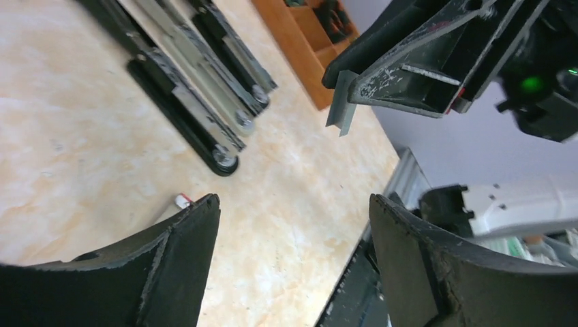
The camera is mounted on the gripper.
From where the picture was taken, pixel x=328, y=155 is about 509 mm away.
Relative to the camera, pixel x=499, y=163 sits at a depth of 705 mm.
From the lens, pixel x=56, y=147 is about 233 mm away.
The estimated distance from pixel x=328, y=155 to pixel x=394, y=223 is 402 mm.
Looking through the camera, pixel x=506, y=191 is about 423 mm away.
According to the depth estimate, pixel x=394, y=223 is 109 mm from the camera.
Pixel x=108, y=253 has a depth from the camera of 75 mm.
